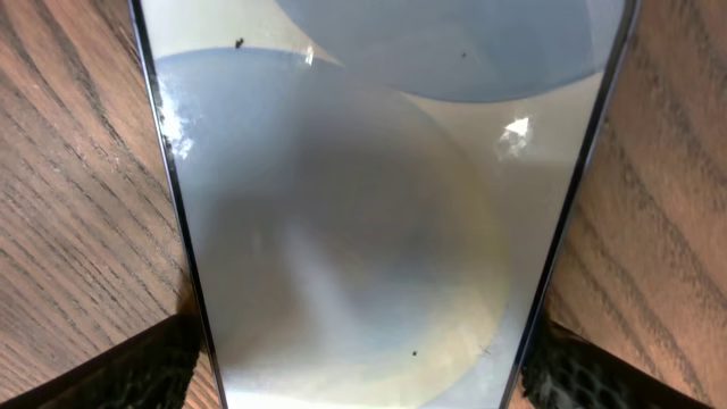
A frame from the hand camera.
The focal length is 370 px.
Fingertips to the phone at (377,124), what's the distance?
0.056 m
